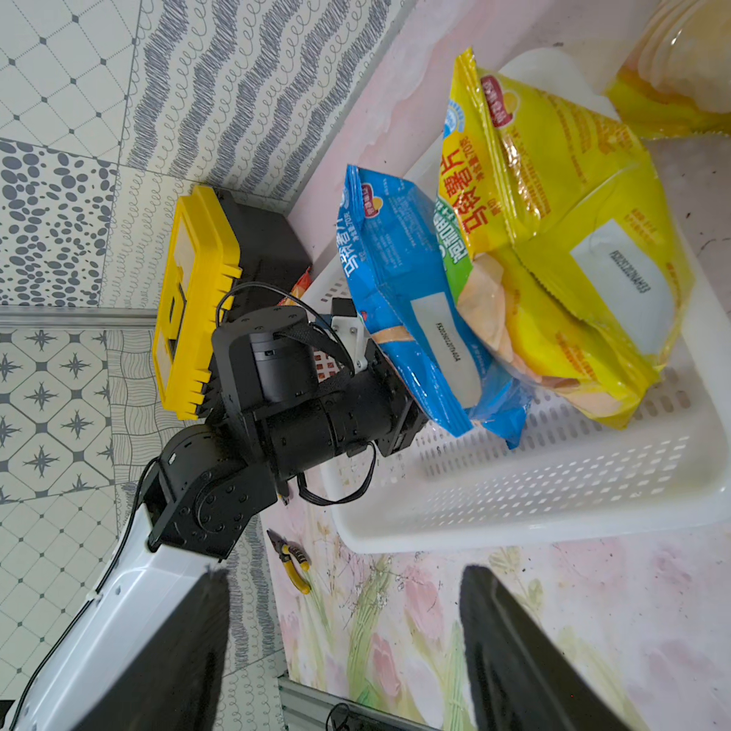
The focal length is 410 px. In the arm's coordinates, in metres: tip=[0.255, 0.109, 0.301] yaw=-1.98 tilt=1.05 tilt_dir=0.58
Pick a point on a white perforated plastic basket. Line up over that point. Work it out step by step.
White perforated plastic basket: at (587, 480)
Spot straight below the gripper: (675, 471)
Error right in the image ≈ -0.053 m
Error up in the image ≈ -0.019 m
Image right, in the arm's axes = (cos(yaw), sin(yaw)) = (cos(-1.98), sin(-1.98)) = (-0.398, -0.917)
Image up, in the arm's axes = (-sin(yaw), cos(yaw)) = (0.917, -0.398)
Move = error right × image right + error up × image up = -0.053 × (-0.398, -0.917) + (-0.019) × (0.917, -0.398) = (0.004, 0.056) m
Target = tip + move = (0.255, 0.109) + (0.004, 0.056) = (0.259, 0.165) m
Distance to move = √(0.004² + 0.056²) = 0.056 m
Lined up already (within 0.02 m)? 0.056 ≥ 0.02, so no
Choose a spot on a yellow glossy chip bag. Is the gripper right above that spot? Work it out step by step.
Yellow glossy chip bag: at (550, 206)
Spot straight below the gripper: (675, 471)
Error right in the image ≈ -0.020 m
Error up in the image ≈ 0.120 m
Image right, in the arm's axes = (cos(yaw), sin(yaw)) = (cos(-1.98), sin(-1.98)) = (-0.398, -0.917)
Image up, in the arm's axes = (-sin(yaw), cos(yaw)) = (0.917, -0.398)
Move = error right × image right + error up × image up = -0.020 × (-0.398, -0.917) + 0.120 × (0.917, -0.398) = (0.118, -0.029) m
Target = tip + move = (0.255, 0.109) + (0.118, -0.029) = (0.373, 0.080) m
Distance to move = √(0.118² + (-0.029)²) = 0.122 m
Lined up (within 0.02 m)? 0.122 ≥ 0.02, so no
